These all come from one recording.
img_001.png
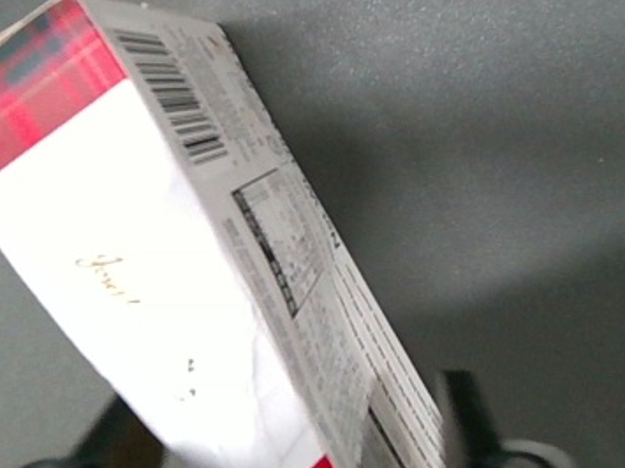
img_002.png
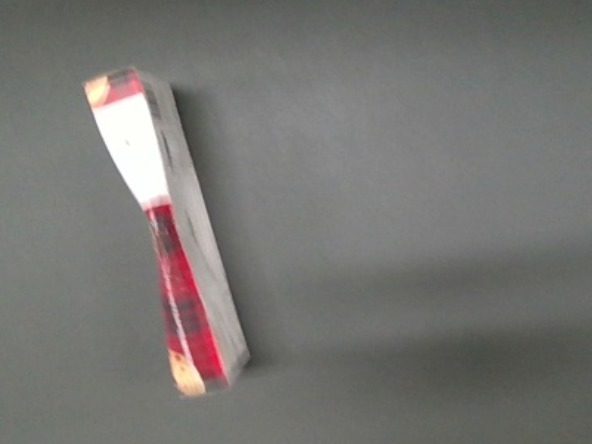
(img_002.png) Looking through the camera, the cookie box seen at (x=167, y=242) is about 42.0 centimeters away.
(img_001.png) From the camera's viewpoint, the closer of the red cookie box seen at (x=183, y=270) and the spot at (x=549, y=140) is the red cookie box seen at (x=183, y=270).
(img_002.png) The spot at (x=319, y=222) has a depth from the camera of 48.2 centimeters.
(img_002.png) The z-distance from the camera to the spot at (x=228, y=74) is 48.4 centimeters.
